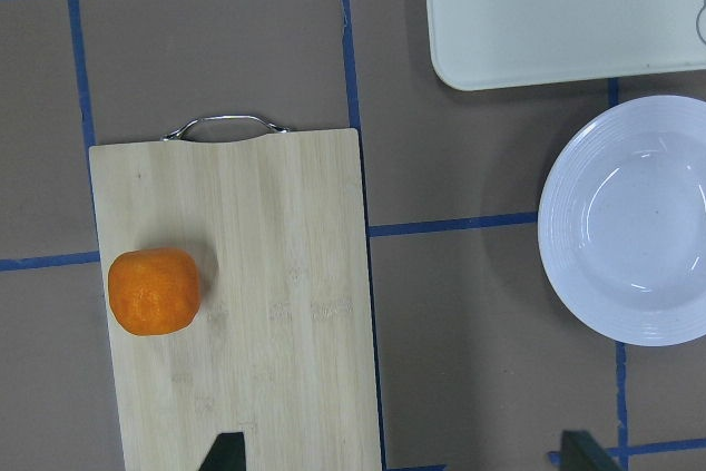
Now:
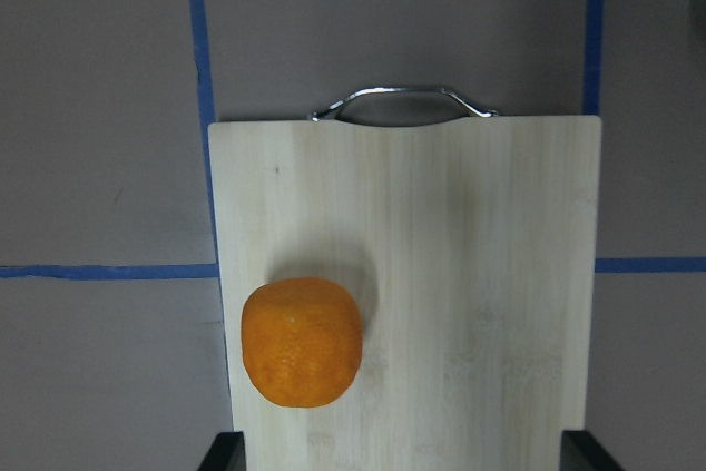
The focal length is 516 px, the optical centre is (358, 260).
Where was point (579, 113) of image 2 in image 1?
[345, 127]
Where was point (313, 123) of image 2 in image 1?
[163, 142]
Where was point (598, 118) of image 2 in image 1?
[355, 129]
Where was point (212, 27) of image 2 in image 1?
[91, 81]
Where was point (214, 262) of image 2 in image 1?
[97, 249]
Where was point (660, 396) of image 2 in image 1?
[429, 325]
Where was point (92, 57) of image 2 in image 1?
[5, 104]
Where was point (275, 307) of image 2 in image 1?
[130, 260]
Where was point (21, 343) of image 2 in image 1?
out of view
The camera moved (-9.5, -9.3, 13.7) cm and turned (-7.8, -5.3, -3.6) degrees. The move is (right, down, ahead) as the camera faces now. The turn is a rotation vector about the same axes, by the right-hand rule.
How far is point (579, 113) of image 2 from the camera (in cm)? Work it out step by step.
Same point in image 1: (345, 127)
Lens distortion: small
With the camera's turn undone = (345, 127) rotated by (7.8, 5.3, 3.6) degrees = (404, 49)
Shift in x = 404 − 579 = -175 px
Pixels from centre = 404 − 358 = 46 px
Depth = (focal length × move right − pixels from centre × move ahead) ÷ shift = (516 × (-9.5) − 46 × 13.7) ÷ (-175) = (-4902 − 630.2) ÷ (-175) = -5532.2 ÷ (-175) = 31.6 cm
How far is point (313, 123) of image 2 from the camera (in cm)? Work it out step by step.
Same point in image 1: (163, 142)
Lens distortion: small
With the camera's turn undone = (163, 142) rotated by (7.8, 5.3, 3.6) degrees = (219, 59)
Shift in x = 219 − 313 = -94 px
Pixels from centre = 219 − 358 = -139 px
Depth = (focal length × move right − pixels from centre × move ahead) ÷ shift = (516 × (-9.5) − (-139) × 13.7) ÷ (-94) = (-4902 − (-1904.3)) ÷ (-94) = -2997.7 ÷ (-94) = 31.9 cm
